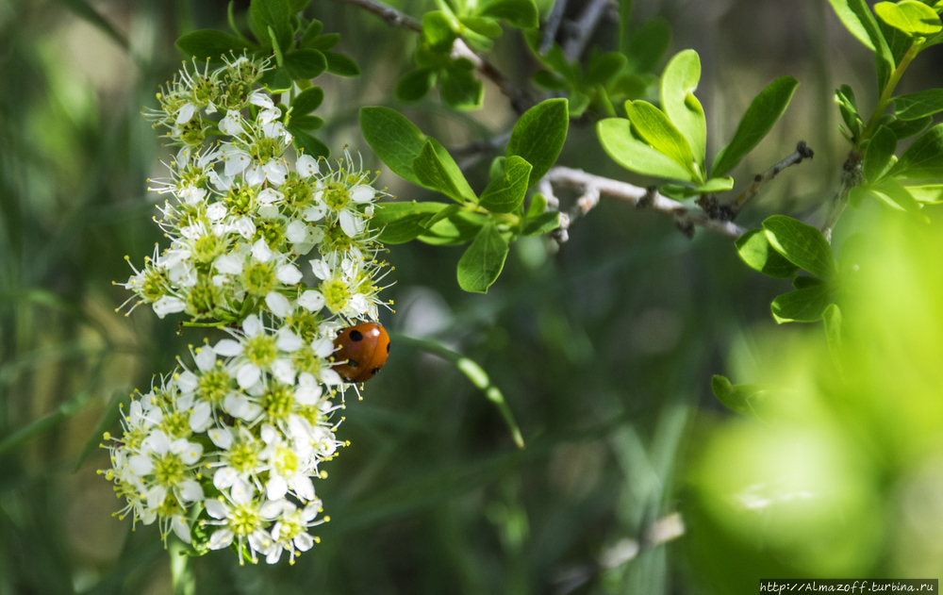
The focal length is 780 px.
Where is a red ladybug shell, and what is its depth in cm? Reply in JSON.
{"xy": [360, 352], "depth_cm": 7.5}
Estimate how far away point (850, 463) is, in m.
0.044
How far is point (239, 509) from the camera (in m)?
0.067
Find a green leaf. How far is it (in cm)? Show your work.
Location: (685, 102)
Opposite edges: (676, 54), (702, 174)
Span in the image = sqrt((702 - 676)^2 + (174 - 54)^2) = 123 px
Real span ≈ 1.1 cm
Depth = focal length * real span / span in the image = 780 * 1.1 / 123 = 7.0 cm
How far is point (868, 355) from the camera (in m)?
0.043
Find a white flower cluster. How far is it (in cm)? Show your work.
Location: (272, 318)
Opposite edges: (241, 559), (264, 65)
Span in the image = sqrt((264 - 241)^2 + (559 - 65)^2) = 495 px
Real span ≈ 4.4 cm
Depth = focal length * real span / span in the image = 780 * 4.4 / 495 = 6.9 cm
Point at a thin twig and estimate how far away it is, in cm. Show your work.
Location: (632, 197)
Opposite edges: (541, 182), (745, 229)
Span in the image = sqrt((745 - 541)^2 + (229 - 182)^2) = 209 px
Real span ≈ 2.2 cm
Depth = focal length * real span / span in the image = 780 * 2.2 / 209 = 8.2 cm
